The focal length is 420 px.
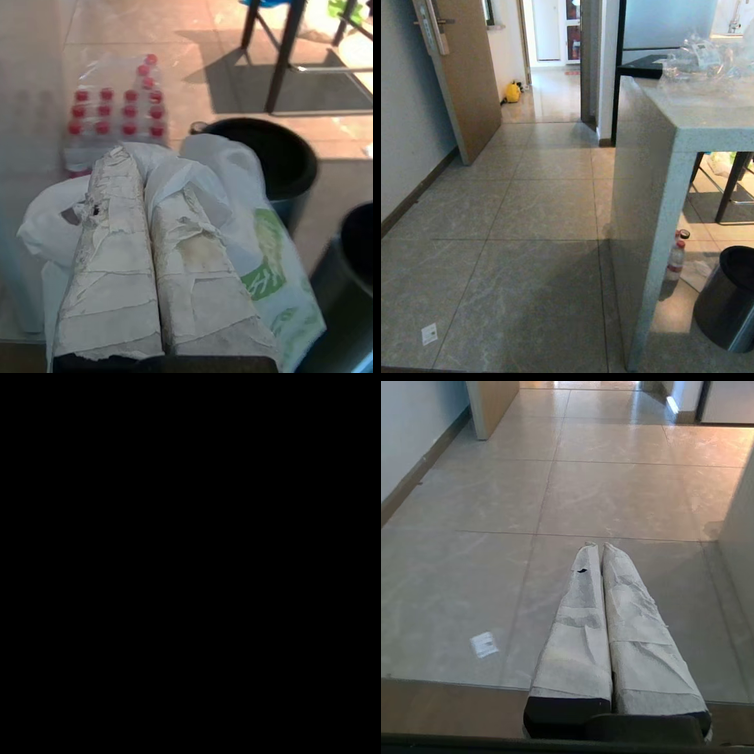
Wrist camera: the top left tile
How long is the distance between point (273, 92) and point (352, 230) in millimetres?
718

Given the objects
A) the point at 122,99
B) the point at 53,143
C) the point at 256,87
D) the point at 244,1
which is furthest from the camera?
the point at 244,1

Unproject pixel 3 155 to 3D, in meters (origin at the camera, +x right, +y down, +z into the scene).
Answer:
(-0.244, -0.042, 0.525)

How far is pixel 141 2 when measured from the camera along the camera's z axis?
6.415 ft

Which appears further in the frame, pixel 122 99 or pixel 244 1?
pixel 244 1

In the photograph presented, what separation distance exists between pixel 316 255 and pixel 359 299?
402mm

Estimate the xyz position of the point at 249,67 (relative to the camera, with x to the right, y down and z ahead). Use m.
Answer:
(0.215, -0.429, 1.574)

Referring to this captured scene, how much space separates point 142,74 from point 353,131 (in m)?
0.656

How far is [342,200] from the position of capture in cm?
112.9

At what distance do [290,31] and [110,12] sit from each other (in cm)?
99.0

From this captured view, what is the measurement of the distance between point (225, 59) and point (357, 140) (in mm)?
558

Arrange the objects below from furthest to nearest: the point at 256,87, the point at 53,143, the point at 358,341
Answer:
the point at 256,87
the point at 53,143
the point at 358,341

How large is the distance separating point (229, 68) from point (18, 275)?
1.163 metres

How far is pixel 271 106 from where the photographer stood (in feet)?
4.446

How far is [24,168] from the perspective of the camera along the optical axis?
0.632 m

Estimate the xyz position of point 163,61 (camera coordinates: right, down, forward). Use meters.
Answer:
(-0.090, -0.465, 1.569)

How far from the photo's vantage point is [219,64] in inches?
62.06

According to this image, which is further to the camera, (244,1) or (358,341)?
(244,1)

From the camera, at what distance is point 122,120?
0.948m

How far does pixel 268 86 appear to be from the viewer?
4.903 ft

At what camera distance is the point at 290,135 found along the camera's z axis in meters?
0.787

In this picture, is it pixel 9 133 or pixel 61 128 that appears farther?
pixel 61 128

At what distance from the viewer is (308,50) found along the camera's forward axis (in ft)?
5.619
